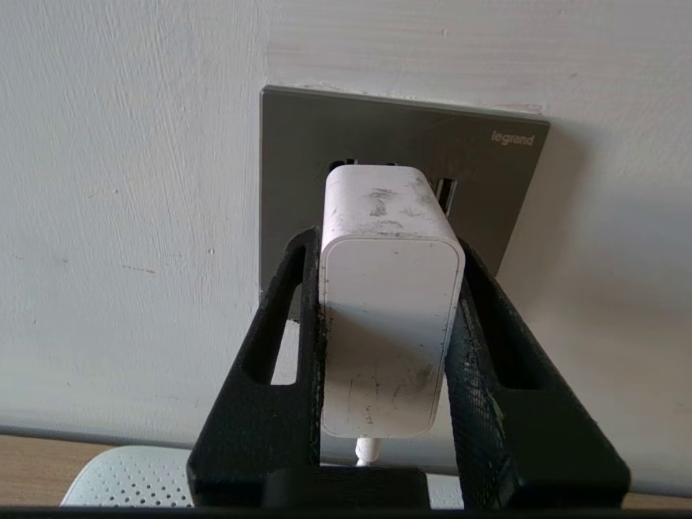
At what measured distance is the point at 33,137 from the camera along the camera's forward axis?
6.21 inches

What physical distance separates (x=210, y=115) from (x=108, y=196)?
0.05 metres

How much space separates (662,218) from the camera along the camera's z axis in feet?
0.56

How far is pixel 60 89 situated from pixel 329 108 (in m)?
0.09

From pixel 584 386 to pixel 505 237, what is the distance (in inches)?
3.93

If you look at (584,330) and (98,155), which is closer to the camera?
(98,155)

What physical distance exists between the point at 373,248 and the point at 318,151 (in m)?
0.07

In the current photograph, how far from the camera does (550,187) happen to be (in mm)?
163

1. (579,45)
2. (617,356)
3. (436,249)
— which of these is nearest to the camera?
(436,249)

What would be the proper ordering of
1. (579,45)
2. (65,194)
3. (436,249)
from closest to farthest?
(436,249) < (579,45) < (65,194)

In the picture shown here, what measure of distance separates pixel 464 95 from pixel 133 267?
0.455 ft

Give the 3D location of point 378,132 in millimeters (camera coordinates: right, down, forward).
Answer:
(10, -39, 144)

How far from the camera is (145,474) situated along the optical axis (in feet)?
0.64

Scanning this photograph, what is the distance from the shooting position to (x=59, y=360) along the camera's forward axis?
0.689 ft

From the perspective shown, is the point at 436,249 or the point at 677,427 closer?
the point at 436,249

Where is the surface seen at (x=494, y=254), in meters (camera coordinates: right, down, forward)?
(0.053, -0.002, 0.168)

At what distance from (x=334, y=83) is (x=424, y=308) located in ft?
0.27

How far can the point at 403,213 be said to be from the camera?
10.1 cm

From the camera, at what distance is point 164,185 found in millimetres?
167

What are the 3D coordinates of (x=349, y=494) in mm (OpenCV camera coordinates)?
(0, 31, 60)

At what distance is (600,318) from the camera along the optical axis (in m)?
0.20

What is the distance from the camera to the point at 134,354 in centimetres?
20.9

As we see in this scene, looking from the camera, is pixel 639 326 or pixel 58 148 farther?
pixel 639 326
